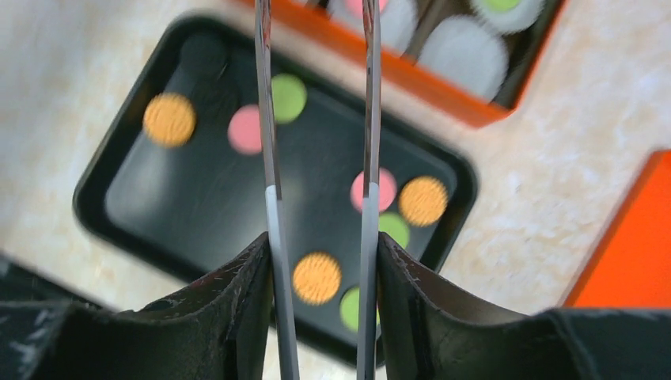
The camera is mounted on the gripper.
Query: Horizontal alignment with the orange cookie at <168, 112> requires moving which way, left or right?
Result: The answer is left.
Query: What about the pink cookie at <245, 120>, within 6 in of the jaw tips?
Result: Nope
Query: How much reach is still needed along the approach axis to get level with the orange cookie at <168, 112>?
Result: 7.6 in or so.
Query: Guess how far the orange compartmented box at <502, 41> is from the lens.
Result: Looks like 13.9 in.
